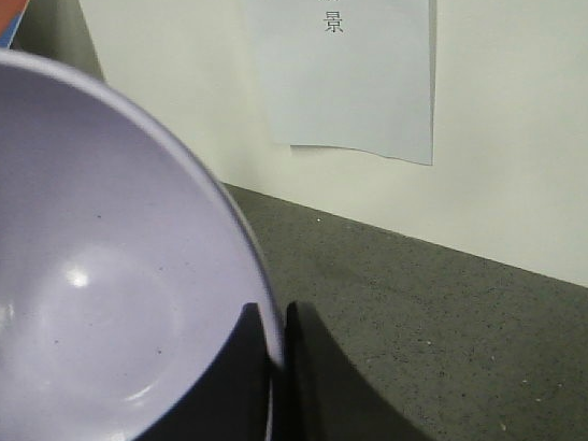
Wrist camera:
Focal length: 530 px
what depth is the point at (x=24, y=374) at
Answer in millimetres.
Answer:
158
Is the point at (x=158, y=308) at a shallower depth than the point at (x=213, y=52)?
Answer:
Yes.
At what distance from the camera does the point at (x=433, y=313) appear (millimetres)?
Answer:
570
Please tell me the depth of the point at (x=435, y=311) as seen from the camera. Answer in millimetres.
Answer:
572
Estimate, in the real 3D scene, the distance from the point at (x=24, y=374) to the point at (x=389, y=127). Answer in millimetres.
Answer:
490
